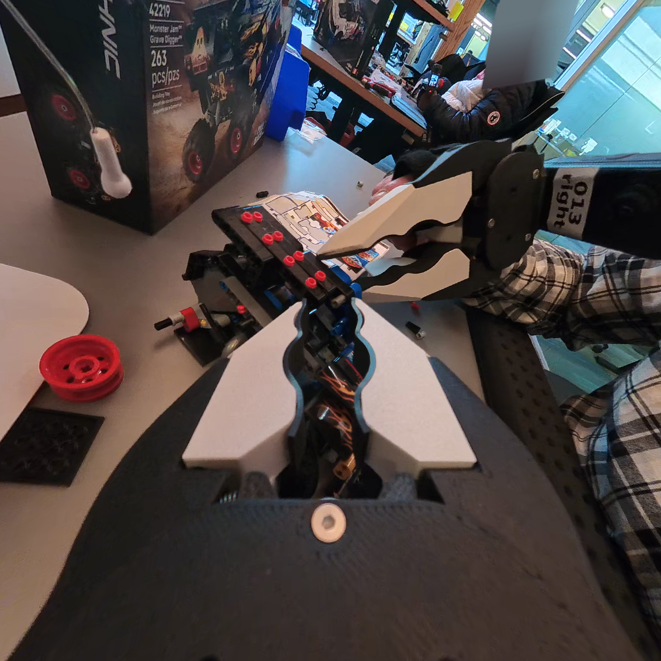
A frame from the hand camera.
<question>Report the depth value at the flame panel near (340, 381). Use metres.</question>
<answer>The flame panel near (340, 381) sits about 0.144 metres away.</answer>
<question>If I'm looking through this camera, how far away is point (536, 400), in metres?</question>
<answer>0.297 metres.</answer>
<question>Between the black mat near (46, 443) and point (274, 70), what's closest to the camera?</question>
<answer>The black mat near (46, 443) is nearer.</answer>
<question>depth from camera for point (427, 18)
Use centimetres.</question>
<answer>It's 194.8 centimetres away.</answer>
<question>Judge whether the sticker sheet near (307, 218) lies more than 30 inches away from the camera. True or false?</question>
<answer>false</answer>
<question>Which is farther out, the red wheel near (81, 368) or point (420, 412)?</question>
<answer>The red wheel near (81, 368), it's more distant.</answer>
